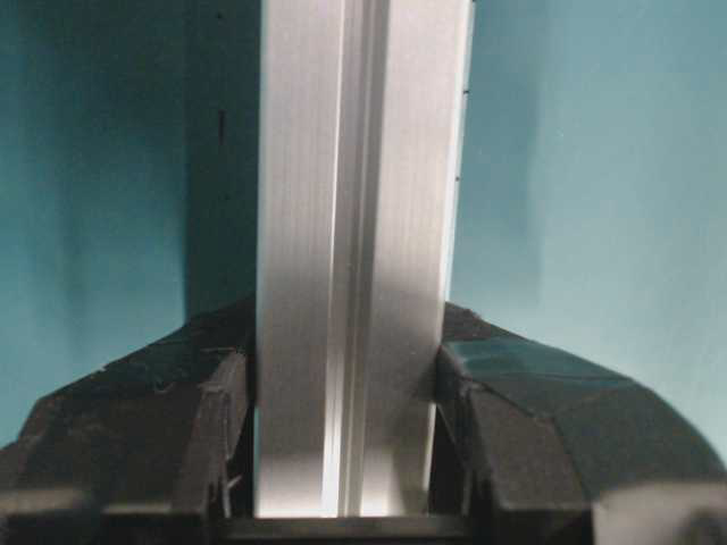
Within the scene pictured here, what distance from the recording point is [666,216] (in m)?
0.151

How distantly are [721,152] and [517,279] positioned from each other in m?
0.049

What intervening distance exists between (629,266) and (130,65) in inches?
4.33

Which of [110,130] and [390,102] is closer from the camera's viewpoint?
[390,102]

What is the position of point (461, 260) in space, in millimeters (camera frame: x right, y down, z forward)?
(23, -2, 152)

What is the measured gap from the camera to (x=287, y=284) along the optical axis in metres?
0.107

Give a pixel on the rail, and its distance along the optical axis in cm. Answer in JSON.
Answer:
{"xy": [353, 227], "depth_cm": 11.0}

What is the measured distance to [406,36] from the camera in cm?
9.9

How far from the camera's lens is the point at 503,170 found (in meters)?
0.148

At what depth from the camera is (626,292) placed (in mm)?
155

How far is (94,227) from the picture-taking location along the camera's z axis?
147 mm

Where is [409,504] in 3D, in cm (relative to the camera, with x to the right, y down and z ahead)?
(1.0, 3.9, 11.7)

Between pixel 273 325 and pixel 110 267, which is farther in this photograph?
pixel 110 267

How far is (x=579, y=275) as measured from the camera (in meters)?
0.154

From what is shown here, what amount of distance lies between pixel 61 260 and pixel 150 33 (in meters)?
0.049

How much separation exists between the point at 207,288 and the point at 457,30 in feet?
0.269

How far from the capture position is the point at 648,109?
0.478 ft
